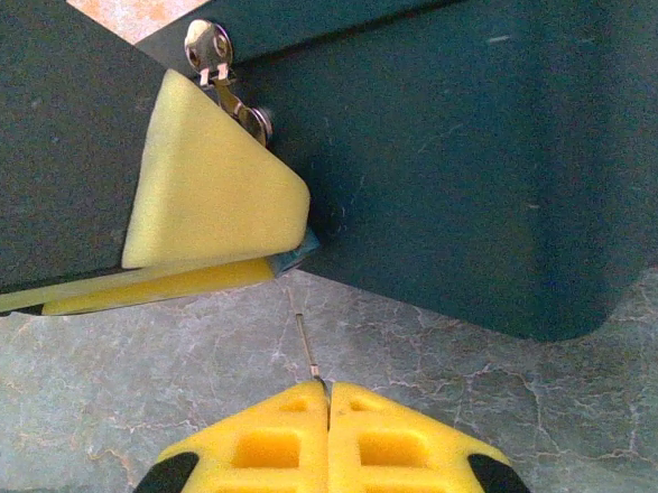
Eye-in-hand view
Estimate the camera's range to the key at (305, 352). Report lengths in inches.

about 8.0 in

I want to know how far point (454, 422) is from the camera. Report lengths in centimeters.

about 14.5 cm

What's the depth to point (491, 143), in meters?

about 0.067 m

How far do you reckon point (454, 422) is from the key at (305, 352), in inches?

about 3.1 in

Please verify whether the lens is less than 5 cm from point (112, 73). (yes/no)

no

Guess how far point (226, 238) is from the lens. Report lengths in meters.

about 0.082 m

